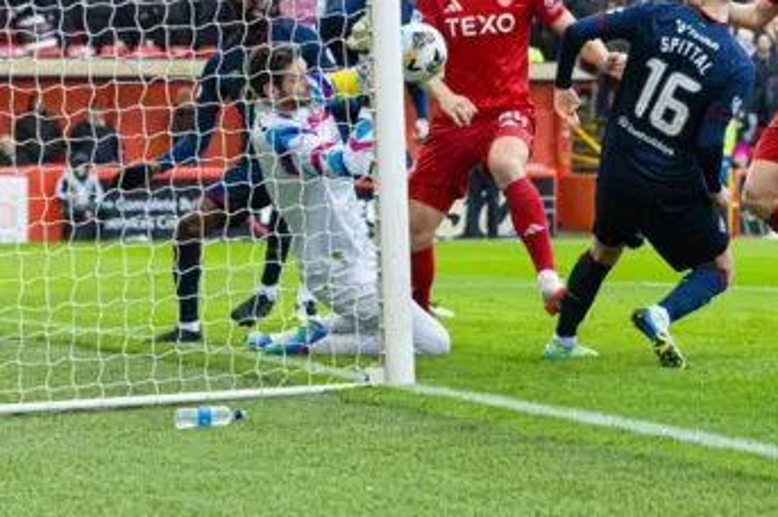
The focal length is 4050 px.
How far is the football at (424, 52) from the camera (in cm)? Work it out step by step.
Edges: (416, 21), (416, 84)
Actual span ~ 28.9 cm
Span in pixels = 84 - 21 = 63 px
Distance = focal length * actual span / span in pixels = 4050 * 28.9 / 63 = 1857.9 cm
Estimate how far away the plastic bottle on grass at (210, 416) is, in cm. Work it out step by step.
Edges: (174, 419), (245, 414)
Actual span ~ 25.2 cm
Span in pixels = sqrt((245 - 174)**2 + (419 - 414)**2) = 71 px
Distance = focal length * actual span / span in pixels = 4050 * 25.2 / 71 = 1437.5 cm
